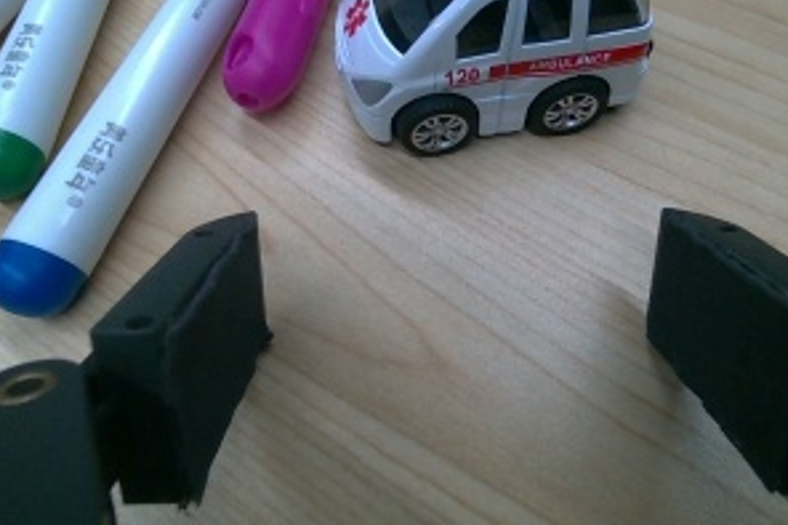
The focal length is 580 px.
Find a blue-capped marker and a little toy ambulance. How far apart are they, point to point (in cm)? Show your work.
Blue-capped marker: pixel (62, 225), depth ≈ 10.0 cm
Little toy ambulance: pixel (493, 22), depth ≈ 10.3 cm
Offset across the image ≈ 8.3 cm
Depth offset = 10.3 - 10.0 = 0.3 cm
Straight-line distance = √(offset across the image² + depth offset²) = √(8.3² + 0.3²) = 8.3 cm
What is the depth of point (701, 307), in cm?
7.6
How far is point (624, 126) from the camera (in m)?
0.128
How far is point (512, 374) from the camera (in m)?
0.101
